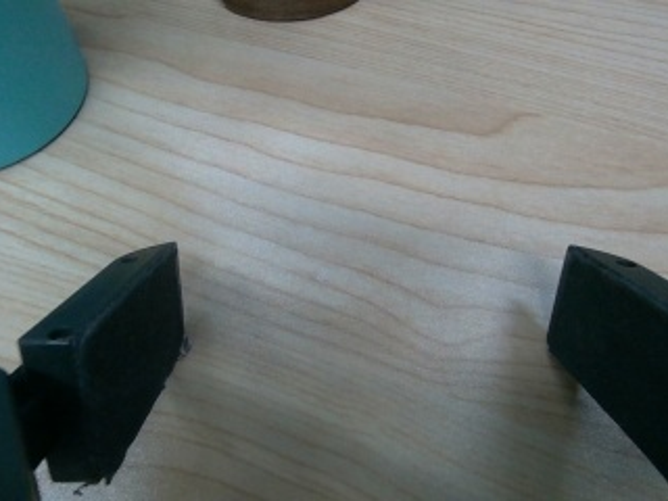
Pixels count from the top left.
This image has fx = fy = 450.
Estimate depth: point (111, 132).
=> I'd say 127 mm.
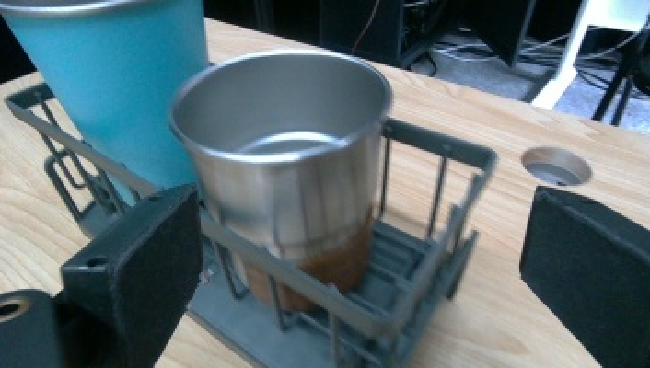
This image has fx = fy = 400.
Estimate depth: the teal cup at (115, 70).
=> I'd say 154 mm.
